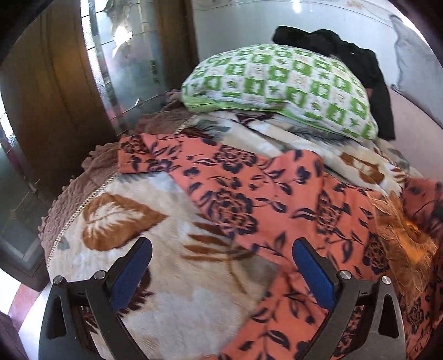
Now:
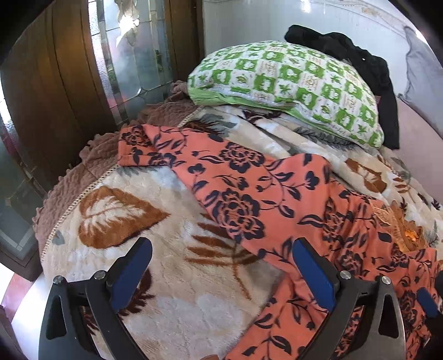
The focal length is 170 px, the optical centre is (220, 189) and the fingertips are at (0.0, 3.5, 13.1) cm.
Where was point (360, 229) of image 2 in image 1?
[358, 221]
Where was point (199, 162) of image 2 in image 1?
[193, 166]
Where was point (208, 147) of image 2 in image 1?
[202, 151]
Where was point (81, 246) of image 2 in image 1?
[85, 250]
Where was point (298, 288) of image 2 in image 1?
[294, 281]
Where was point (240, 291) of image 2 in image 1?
[235, 286]
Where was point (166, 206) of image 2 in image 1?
[163, 208]
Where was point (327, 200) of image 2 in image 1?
[320, 193]
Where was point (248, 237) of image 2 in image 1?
[242, 233]
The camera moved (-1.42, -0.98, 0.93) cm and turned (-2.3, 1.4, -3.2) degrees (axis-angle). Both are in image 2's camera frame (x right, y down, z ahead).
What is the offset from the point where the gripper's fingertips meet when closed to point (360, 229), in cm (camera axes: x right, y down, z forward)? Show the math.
In image 1: (358, 221)
Lens distortion: too large to triangulate
Depth by eye ~ 16.8 cm
Right of the camera ~ 19.0 cm
Down from the camera ~ 5.5 cm
From the fingertips = (right, down, depth) - fingertips = (19.0, 5.5, 16.8) - (0.0, 3.5, 13.1) = (19.0, 2.0, 3.7) cm
Is that point where the fingertips would close? no
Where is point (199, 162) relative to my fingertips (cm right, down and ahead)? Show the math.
In image 1: (193, 166)
Lens distortion: small
Without the rotation = (193, 166) rotated by (2.3, -1.4, 3.2) degrees = (190, 157)
Shift in x = 190 - 199 = -9 px, too small to triangulate
Depth by eye ~ 25.5 cm
Right of the camera ~ -3.3 cm
Down from the camera ~ -4.2 cm
From the fingertips = (right, down, depth) - fingertips = (-3.3, -4.2, 25.5) - (0.0, 3.5, 13.1) = (-3.3, -7.7, 12.4) cm
Is that point where the fingertips would close? no
